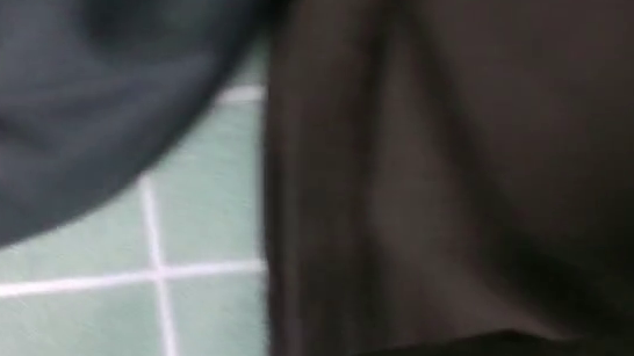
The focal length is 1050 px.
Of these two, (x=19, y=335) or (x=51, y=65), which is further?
(x=19, y=335)

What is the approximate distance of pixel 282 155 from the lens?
23.9 cm

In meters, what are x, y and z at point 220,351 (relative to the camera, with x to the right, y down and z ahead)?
(-0.023, 0.042, 0.251)

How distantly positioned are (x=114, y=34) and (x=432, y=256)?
0.092m

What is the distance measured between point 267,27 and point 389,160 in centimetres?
4.2

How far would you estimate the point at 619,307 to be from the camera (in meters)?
0.245

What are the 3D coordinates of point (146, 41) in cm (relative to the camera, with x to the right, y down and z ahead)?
(-3.3, -2.7, 20.3)

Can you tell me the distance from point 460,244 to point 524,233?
0.015 m

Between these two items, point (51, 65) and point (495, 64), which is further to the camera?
point (495, 64)

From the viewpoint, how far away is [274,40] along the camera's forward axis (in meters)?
0.236

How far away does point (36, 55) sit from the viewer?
0.198 meters

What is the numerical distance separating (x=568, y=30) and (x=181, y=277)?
0.105 m

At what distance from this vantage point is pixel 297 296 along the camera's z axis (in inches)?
9.69

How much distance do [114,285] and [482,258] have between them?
87mm

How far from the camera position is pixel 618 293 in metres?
0.246

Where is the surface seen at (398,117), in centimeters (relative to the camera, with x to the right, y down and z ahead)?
(1.9, -1.4, 24.2)

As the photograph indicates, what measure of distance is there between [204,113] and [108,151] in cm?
3.0

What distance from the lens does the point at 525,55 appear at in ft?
0.792

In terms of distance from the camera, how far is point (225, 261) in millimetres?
247

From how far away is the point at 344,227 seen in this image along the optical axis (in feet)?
0.802
